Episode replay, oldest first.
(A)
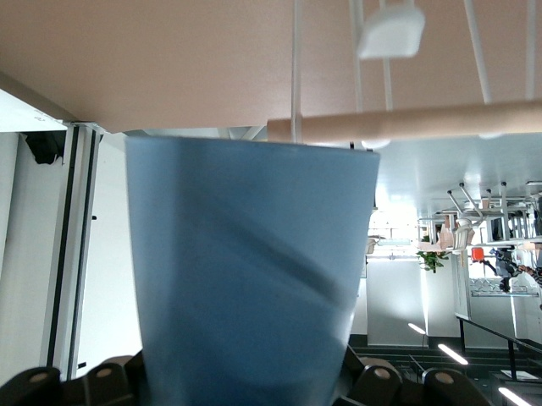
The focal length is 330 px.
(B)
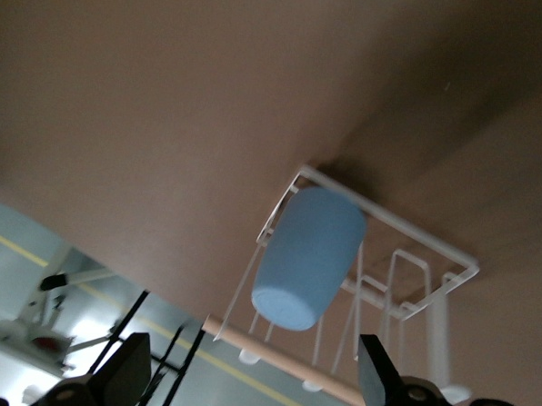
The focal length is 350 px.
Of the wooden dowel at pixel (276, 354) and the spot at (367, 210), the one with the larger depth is the spot at (367, 210).
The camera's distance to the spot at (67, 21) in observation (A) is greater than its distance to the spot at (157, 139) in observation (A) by 25 centimetres.
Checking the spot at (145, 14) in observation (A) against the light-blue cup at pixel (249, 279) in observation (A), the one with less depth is the light-blue cup at pixel (249, 279) in observation (A).
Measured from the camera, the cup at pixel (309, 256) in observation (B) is 26 centimetres away.
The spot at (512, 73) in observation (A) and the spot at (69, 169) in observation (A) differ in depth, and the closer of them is the spot at (512, 73) in observation (A).
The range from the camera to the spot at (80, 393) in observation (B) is 10 centimetres.
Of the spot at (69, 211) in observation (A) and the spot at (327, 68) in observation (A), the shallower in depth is the spot at (327, 68) in observation (A).
